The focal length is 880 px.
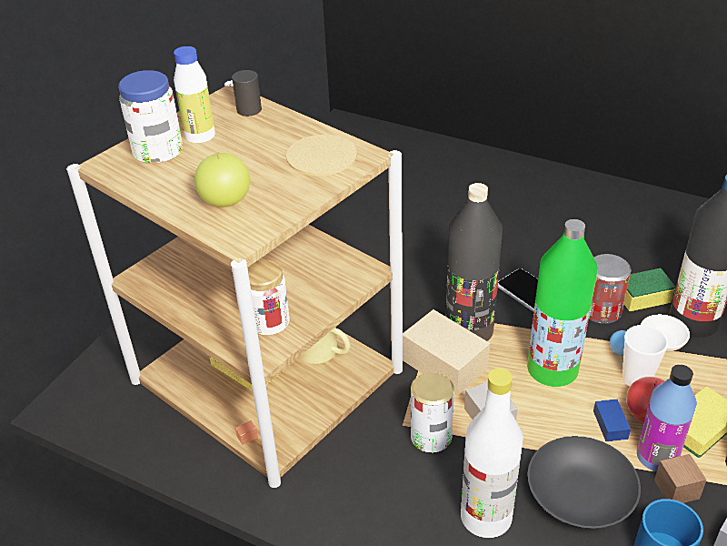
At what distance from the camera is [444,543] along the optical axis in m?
1.27

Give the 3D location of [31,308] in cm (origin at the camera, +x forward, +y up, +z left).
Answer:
(280.2, -11.1, 105.7)

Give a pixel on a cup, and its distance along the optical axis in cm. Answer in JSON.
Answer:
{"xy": [645, 344], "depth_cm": 148.1}

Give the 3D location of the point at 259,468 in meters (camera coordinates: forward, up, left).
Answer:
(1.372, -0.304, 0.162)

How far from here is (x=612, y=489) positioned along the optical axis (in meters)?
1.33

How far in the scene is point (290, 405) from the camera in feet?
4.79

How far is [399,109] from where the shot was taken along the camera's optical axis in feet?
6.96

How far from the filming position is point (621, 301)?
1571mm

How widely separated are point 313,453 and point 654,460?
1.730 feet

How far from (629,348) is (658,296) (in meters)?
0.23

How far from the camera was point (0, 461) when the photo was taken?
2.34m

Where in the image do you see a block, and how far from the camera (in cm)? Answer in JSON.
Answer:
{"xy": [612, 420], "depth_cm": 140.0}

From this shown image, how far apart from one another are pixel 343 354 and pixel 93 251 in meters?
0.45

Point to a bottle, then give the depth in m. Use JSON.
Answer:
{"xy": [562, 308], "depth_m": 1.375}

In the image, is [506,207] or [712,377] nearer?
[712,377]

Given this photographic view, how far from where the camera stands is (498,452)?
45.40 inches

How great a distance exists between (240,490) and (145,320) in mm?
442

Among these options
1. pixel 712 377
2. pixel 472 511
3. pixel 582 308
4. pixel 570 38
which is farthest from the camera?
pixel 570 38

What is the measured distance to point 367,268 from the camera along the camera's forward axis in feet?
4.55

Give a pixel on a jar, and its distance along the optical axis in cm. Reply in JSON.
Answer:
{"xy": [150, 116], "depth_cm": 119.0}

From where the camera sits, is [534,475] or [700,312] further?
[700,312]
